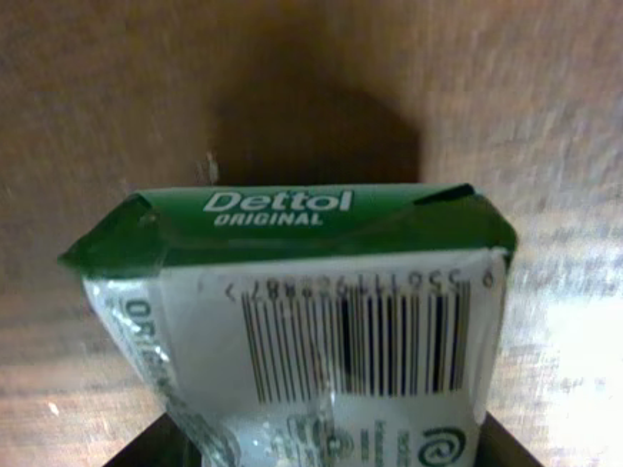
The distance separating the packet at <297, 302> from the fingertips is 5.0 centimetres.
